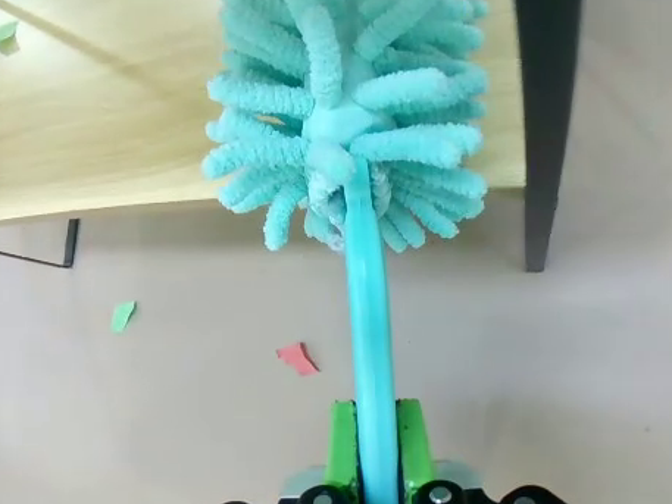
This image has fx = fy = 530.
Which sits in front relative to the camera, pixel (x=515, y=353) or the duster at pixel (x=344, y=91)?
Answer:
the duster at pixel (x=344, y=91)
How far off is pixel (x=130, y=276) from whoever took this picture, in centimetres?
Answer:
42.5 cm
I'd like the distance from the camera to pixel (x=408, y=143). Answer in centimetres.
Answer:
13.0 cm
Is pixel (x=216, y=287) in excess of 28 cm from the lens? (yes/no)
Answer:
yes
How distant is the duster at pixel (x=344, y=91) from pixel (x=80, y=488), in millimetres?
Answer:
443 mm
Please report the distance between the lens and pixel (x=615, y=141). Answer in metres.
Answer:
0.314 m
